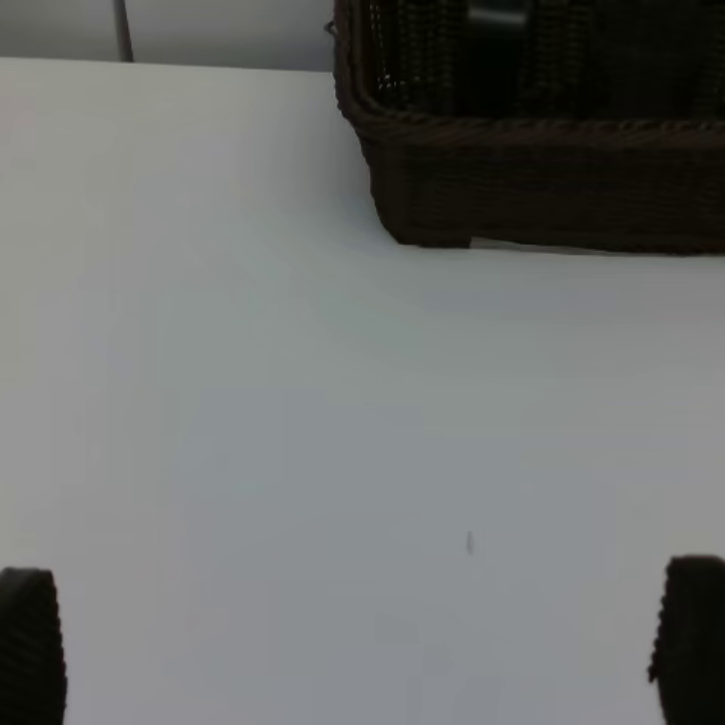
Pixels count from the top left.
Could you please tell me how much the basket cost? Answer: Sorry, the photo can't show its price.
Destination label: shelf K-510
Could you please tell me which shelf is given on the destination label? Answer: The destination label gives shelf K-510.
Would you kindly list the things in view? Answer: Dark woven basket, white tabletop, two dark gripper fingers.
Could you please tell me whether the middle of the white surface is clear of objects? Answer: Yes, the middle of the white surface is clear of objects.
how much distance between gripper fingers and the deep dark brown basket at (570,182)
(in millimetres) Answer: Roughly 402 mm.
